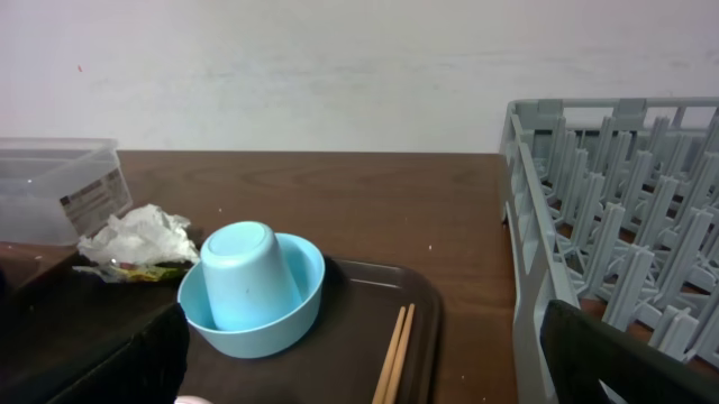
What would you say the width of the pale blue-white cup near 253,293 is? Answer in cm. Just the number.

5.9

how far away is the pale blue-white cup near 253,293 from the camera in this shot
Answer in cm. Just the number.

26.7

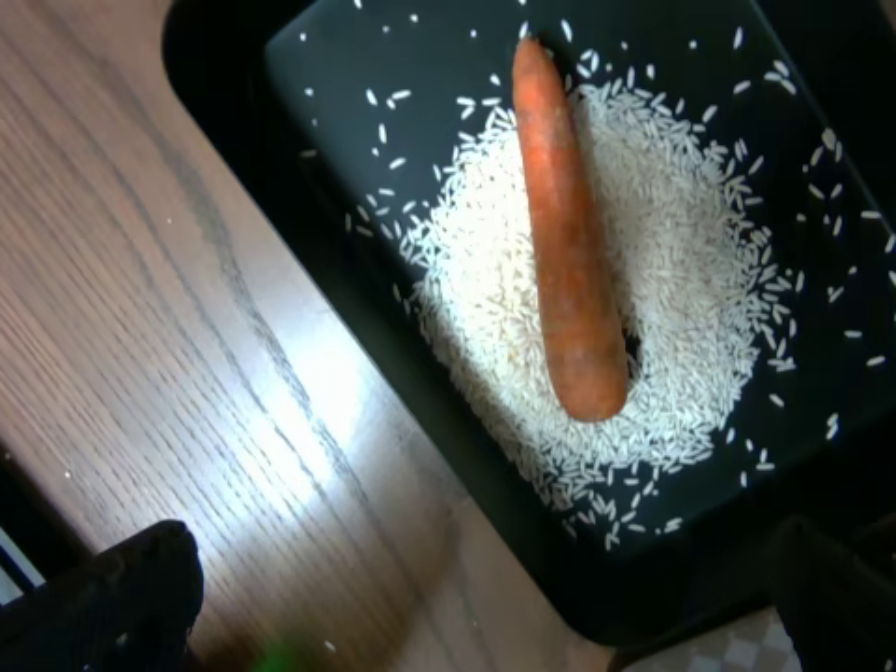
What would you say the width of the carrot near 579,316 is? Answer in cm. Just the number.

2.3

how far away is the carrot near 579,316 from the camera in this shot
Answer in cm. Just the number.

20.6

